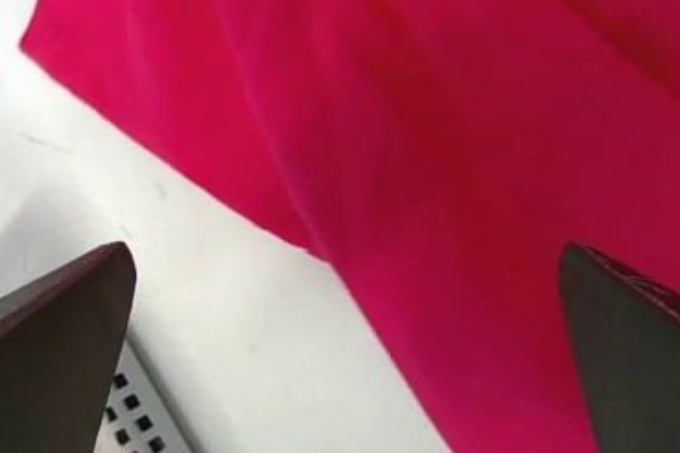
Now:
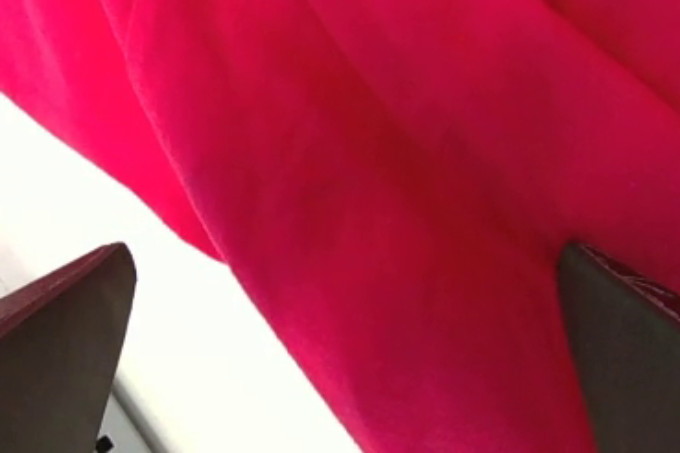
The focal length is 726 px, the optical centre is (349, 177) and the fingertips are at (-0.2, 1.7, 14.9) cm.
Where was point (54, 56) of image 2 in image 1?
[150, 72]
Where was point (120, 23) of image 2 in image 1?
[238, 40]
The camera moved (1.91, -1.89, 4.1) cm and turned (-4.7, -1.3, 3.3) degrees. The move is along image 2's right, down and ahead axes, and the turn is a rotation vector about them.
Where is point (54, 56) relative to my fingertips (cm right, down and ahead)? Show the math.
Same point in image 1: (150, 72)
Lens distortion: small
Without the rotation = (150, 72) rotated by (4.7, 1.3, -3.3) degrees = (157, 23)
Disparity in x = 157 - 54 = 103 px
Pixels from centre = 157 - 349 = -192 px
Depth = (focal length * move right - pixels from centre * move ahead) / disparity = (726 * 1.91 - (-192) * 4.1) / 103 = (1386.66 - (-787.2)) / 103 = 2173.86 / 103 = 21.1 cm
Right of the camera = (x - centre x) * depth / focal length = (54 - 349) * 21.1 / 726 = -8.6 cm
Down from the camera = (y - centre y) * depth / focal length = (56 - 177) * 21.1 / 726 = -3.5 cm
Offset = (right, down, depth) - fingertips = (-8.6, -3.5, 21.1) - (-0.2, 1.7, 14.9) = (-8.4, -5.2, 6.2) cm
Between the fingers? no
